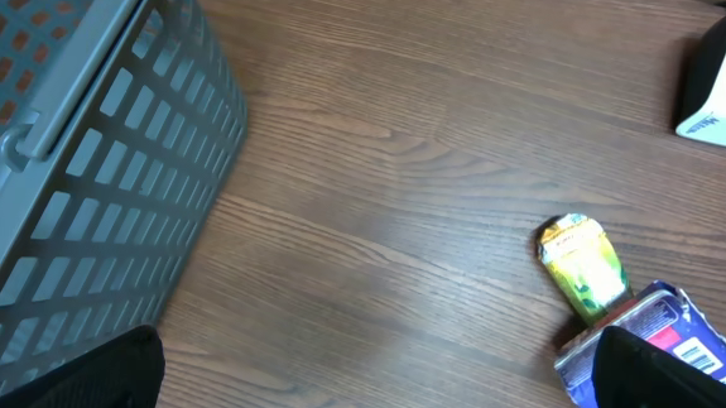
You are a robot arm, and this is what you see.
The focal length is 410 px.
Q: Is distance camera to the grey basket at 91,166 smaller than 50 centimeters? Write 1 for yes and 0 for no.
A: 1
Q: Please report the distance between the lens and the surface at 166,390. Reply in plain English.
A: The image puts the surface at 166,390 at a depth of 42.4 centimeters.
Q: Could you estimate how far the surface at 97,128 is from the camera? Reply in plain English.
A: The estimated depth of the surface at 97,128 from the camera is 21.6 centimeters.
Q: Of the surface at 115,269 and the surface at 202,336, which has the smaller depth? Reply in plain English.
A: Of the two, the surface at 115,269 and the surface at 202,336, the one nearest the camera is the surface at 115,269.
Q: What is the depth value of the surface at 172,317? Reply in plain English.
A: The estimated depth of the surface at 172,317 from the camera is 43.6 centimeters.
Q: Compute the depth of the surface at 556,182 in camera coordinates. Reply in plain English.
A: The range from the camera to the surface at 556,182 is 43.4 centimeters.
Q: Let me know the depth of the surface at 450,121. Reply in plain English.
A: From where the picture was taken, the surface at 450,121 is about 45.2 centimeters away.
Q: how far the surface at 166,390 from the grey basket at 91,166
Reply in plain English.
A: The 3D distance between the surface at 166,390 and the grey basket at 91,166 comes to 29.9 centimeters.
